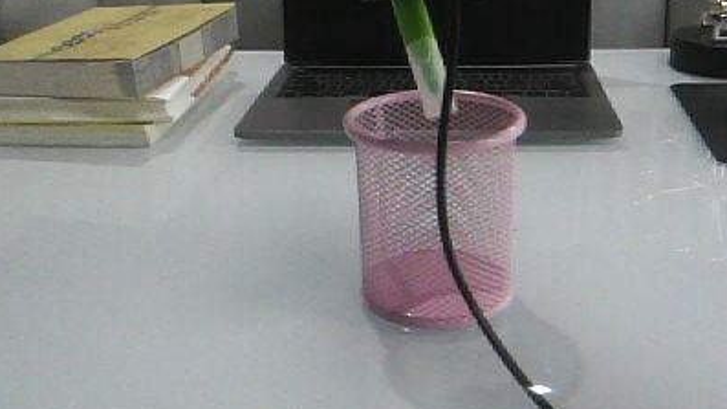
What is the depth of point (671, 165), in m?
0.652
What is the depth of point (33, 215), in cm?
58.1
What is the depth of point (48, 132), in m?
0.696
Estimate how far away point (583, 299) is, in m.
0.477
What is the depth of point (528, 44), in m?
0.879
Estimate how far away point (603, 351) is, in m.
0.431
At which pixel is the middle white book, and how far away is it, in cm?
(167, 103), 70.1 cm
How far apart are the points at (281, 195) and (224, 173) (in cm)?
6.1
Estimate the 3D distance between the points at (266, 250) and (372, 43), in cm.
39.9
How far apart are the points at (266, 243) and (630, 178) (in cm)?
25.5
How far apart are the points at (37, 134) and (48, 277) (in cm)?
23.9
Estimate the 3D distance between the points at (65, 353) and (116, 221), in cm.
15.3
